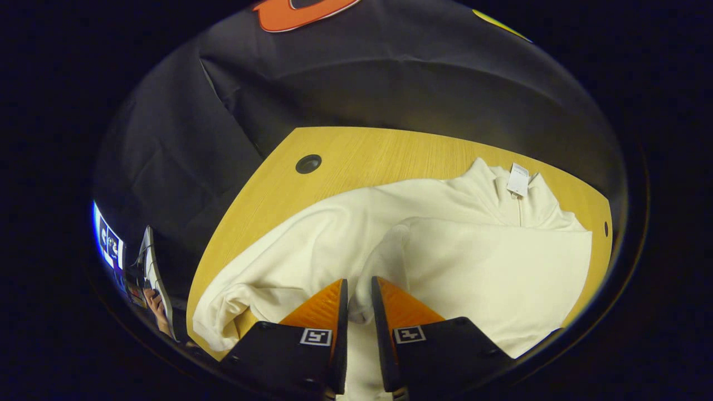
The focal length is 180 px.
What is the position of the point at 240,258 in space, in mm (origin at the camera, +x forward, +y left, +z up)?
(216, 177, -91)

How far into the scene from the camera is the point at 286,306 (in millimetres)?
153

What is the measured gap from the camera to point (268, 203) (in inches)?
11.66

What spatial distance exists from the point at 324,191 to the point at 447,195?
0.617 ft

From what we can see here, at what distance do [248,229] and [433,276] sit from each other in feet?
0.970

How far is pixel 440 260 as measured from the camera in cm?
17.2

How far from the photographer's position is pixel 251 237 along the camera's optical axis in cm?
25.9

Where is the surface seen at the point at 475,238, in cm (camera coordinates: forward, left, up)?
(17.6, -14.0, -4.5)

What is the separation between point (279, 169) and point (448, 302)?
1.266 ft

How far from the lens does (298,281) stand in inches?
7.70

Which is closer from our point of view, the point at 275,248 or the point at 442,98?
the point at 275,248

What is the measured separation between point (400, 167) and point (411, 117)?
153 millimetres

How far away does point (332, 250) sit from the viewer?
7.94 inches

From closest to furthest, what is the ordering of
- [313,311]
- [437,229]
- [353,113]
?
[313,311] < [437,229] < [353,113]

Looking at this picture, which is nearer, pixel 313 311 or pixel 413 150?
pixel 313 311

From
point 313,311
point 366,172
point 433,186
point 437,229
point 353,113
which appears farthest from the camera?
point 353,113

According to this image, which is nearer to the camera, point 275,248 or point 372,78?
point 275,248

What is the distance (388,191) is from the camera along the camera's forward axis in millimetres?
245

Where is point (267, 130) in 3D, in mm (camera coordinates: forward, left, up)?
(507, 309, 291)

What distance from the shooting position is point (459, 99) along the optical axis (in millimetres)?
240

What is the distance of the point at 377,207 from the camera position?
0.751ft

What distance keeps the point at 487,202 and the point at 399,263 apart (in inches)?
6.65

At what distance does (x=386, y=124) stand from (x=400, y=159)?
14.0 centimetres
